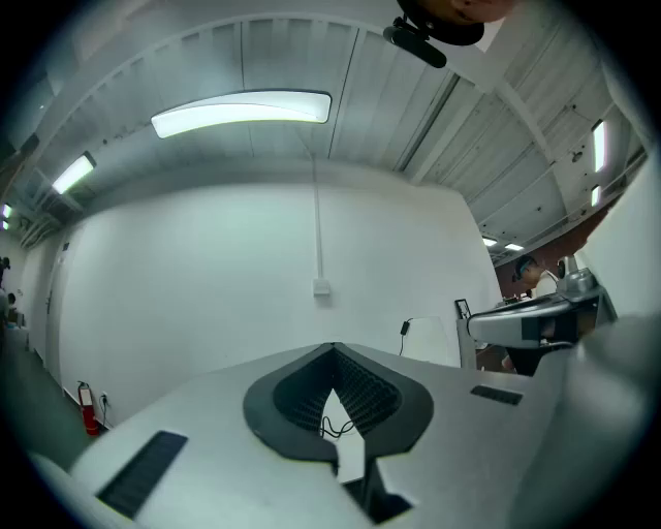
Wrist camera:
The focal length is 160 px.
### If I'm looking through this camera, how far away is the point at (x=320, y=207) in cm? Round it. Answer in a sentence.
The camera is 109 cm from the point at (x=320, y=207).

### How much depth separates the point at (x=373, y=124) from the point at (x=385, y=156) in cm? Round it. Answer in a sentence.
Depth difference is 30 cm.

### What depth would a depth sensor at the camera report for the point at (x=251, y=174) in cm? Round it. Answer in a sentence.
It's about 111 cm away.

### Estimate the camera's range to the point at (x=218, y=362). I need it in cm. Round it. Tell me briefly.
Estimated at 64 cm.

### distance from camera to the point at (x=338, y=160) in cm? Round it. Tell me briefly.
Somewhere near 133 cm.

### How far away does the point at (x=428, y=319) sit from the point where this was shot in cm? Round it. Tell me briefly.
Approximately 58 cm.

